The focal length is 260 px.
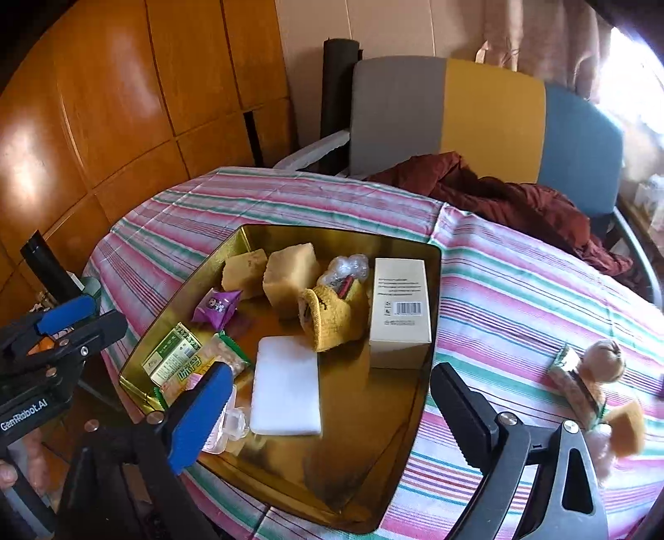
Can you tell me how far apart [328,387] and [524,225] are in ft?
1.626

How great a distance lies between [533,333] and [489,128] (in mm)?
774

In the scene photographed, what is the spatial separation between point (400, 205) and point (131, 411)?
20.58 inches

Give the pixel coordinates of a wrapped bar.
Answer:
(574, 384)

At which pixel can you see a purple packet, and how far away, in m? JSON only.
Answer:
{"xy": [216, 307], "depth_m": 0.271}

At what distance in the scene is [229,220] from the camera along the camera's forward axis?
0.471 meters

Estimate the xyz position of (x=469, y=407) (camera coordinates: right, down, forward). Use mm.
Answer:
(49, 41, 74)

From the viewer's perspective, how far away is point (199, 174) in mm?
906

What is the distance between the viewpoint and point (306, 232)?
0.323 metres

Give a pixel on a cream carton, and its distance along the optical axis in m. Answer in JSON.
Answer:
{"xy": [400, 307], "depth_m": 0.213}

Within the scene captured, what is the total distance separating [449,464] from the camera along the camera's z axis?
160 mm

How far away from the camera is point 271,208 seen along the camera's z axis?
478 mm

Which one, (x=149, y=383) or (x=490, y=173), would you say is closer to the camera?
(x=149, y=383)

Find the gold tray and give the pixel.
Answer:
(434, 290)

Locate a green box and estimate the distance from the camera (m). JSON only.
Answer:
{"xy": [172, 353], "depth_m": 0.228}

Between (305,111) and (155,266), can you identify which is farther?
(305,111)

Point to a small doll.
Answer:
(604, 359)

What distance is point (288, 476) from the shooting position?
6.79 inches

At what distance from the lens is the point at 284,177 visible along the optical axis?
0.583 m

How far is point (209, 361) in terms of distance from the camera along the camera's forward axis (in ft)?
0.744

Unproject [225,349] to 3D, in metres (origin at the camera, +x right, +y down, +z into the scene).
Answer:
(-0.106, 0.059, 0.238)

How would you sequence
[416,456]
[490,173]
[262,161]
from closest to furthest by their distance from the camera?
[416,456], [490,173], [262,161]

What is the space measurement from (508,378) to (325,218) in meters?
0.360
